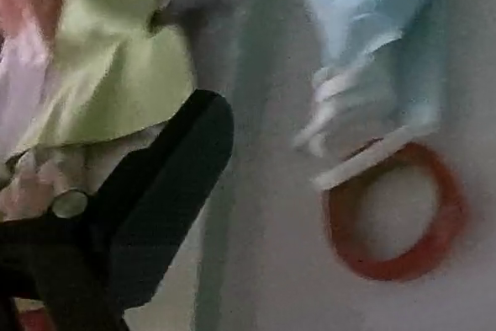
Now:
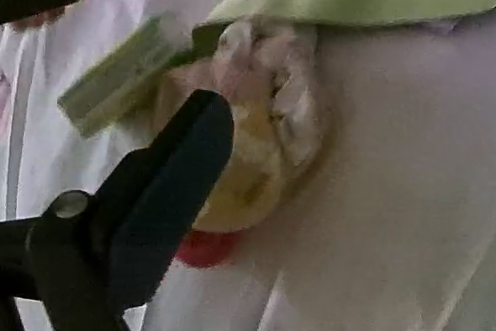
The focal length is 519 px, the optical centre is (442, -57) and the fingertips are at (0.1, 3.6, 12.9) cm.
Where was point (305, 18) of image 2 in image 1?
[66, 143]
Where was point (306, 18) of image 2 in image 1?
[66, 142]
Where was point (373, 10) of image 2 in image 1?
[113, 127]
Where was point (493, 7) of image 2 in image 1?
[178, 110]
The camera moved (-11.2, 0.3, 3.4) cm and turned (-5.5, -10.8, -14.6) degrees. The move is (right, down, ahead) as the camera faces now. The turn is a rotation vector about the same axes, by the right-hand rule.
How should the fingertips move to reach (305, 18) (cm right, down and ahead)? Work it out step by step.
Match in image 1: (66, 143)
Lens distortion: too large to triangulate
Estimated depth ≈ 20.4 cm
Right of the camera ≈ -5.6 cm
Down from the camera ≈ 3.1 cm
From the fingertips = (right, down, depth) − fingertips = (-5.6, 3.1, 20.4) − (0.1, 3.6, 12.9) = (-5.7, -0.5, 7.5) cm
Would the fingertips close on that exact spot? no
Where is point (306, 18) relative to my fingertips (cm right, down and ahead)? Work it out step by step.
Match in image 1: (66, 142)
Lens distortion: too large to triangulate
Estimated depth ≈ 20.5 cm
Right of the camera ≈ -5.6 cm
Down from the camera ≈ 3.0 cm
From the fingertips = (right, down, depth) − fingertips = (-5.6, 3.0, 20.5) − (0.1, 3.6, 12.9) = (-5.7, -0.6, 7.6) cm
Would the fingertips close on that exact spot? no
